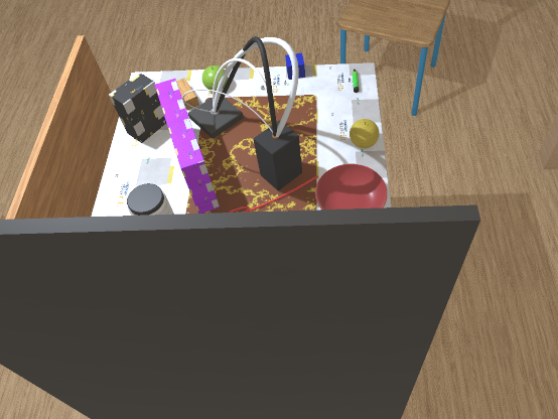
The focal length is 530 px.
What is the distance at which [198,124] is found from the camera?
147.8 cm

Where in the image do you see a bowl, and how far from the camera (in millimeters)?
[351,188], 1327 millimeters

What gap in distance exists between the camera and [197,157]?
3.902ft

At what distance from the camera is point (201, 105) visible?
1504 mm

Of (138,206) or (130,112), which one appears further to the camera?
(130,112)

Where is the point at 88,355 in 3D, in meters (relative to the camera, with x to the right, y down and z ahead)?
(-0.332, 0.252, 0.965)

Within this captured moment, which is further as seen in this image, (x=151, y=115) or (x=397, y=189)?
(x=397, y=189)

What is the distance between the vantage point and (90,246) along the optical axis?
25.04 inches

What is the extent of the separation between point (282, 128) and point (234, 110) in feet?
1.00

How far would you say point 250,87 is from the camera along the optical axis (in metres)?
1.57

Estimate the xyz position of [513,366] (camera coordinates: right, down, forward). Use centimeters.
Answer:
(84.6, 56.5, 191.1)

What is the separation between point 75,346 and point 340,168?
2.353 feet

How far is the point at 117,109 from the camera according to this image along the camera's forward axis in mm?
1414

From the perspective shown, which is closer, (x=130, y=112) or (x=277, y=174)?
(x=277, y=174)

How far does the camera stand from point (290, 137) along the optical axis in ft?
4.09

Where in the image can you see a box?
[186,146]

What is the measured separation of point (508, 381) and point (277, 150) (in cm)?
128.8

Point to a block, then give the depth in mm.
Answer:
(189, 97), 1514 mm

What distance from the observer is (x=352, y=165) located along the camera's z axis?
132.0cm

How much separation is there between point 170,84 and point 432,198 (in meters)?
1.41
